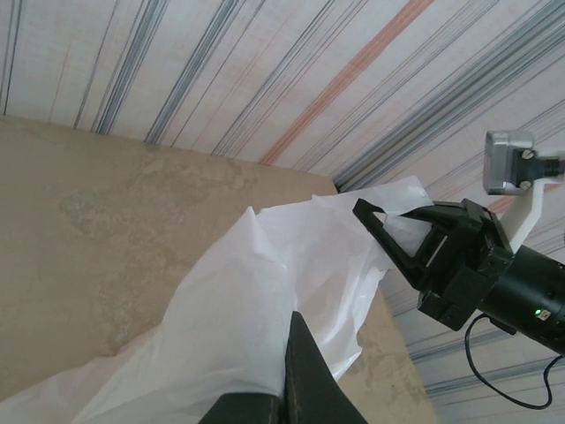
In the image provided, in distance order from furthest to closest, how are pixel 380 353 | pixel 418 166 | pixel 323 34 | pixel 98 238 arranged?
pixel 418 166, pixel 380 353, pixel 323 34, pixel 98 238

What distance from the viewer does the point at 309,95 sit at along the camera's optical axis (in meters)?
0.651

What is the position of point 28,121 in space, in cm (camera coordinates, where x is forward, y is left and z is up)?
(49.9, 36.7, 12.9)

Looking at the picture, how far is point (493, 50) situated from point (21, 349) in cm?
91.6

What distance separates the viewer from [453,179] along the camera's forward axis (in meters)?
0.784

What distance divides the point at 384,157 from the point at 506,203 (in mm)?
301

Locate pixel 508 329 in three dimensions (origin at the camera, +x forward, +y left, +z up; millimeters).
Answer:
(249, -168, -87)

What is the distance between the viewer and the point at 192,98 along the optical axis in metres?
0.568

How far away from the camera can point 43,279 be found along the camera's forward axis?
40.7 cm

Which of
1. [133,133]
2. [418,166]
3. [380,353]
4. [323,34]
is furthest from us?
[418,166]

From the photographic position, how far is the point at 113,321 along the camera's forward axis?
1.407 ft

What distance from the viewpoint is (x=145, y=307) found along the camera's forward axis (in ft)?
1.517

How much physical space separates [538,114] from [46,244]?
34.38 inches

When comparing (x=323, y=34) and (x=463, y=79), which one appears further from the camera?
(x=463, y=79)

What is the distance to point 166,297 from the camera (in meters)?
0.490

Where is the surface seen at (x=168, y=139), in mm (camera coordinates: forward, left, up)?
(631, 204, 130)

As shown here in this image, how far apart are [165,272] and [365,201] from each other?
34.5cm

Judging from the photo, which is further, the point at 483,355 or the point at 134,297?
the point at 483,355

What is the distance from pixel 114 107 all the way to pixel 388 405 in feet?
2.341

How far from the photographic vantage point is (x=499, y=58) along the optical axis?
0.703 metres

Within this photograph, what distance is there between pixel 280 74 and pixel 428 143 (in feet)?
1.449

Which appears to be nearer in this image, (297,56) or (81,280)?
(81,280)

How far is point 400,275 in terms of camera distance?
86.4cm
